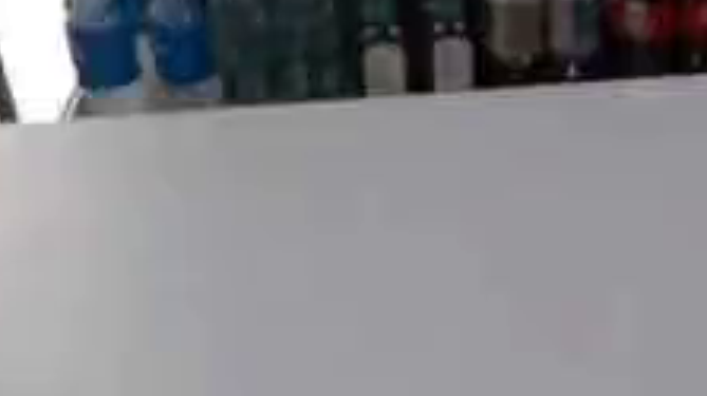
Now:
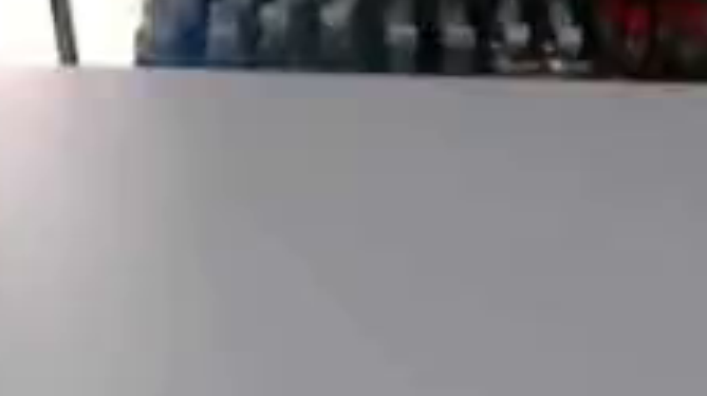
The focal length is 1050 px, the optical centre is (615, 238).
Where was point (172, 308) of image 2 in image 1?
out of view
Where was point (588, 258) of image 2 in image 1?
out of view
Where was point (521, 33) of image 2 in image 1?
out of view
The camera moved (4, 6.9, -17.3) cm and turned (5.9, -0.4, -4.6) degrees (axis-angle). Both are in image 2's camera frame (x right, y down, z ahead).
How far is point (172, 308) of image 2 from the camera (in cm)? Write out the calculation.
In image 1: out of view, so can't triangulate
Depth: about 35.4 cm
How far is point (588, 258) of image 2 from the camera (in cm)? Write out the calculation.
In image 1: out of view, so can't triangulate
Depth: about 41.3 cm
